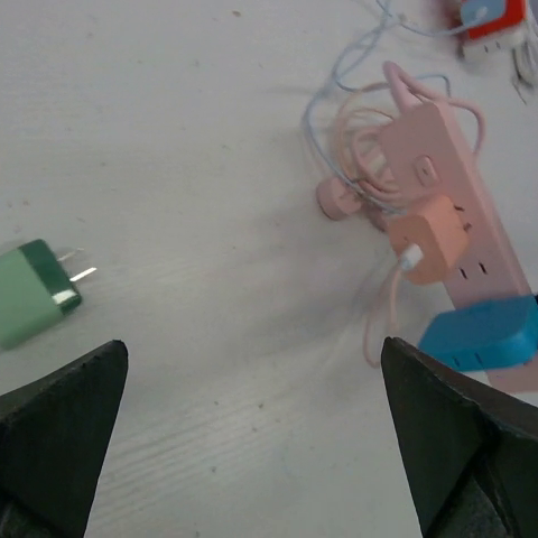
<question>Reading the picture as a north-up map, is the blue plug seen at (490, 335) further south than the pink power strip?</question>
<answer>yes</answer>
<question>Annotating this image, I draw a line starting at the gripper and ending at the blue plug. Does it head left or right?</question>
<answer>right</answer>
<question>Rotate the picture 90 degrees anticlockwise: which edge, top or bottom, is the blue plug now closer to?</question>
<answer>top</answer>
